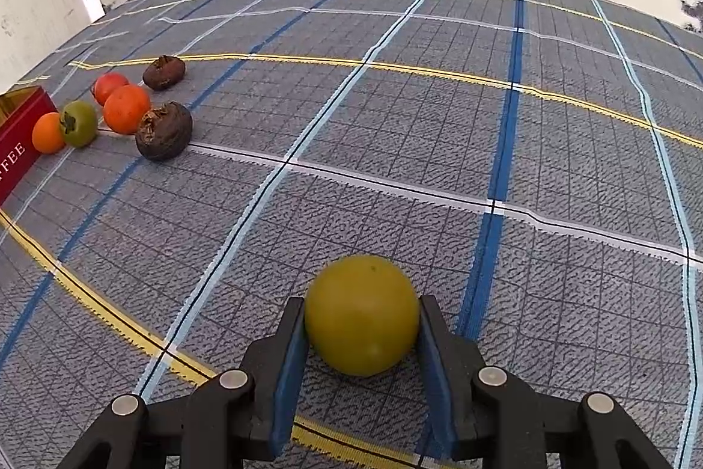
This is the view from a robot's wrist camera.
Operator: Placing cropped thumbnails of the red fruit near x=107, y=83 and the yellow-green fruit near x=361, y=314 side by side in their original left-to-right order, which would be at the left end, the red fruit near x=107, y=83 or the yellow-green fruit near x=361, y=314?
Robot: the red fruit
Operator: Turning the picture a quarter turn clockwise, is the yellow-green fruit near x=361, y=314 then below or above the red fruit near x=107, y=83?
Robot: below
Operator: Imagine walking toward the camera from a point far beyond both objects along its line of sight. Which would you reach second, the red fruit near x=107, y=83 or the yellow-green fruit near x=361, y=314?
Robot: the yellow-green fruit
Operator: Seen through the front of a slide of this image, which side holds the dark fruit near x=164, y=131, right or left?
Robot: left
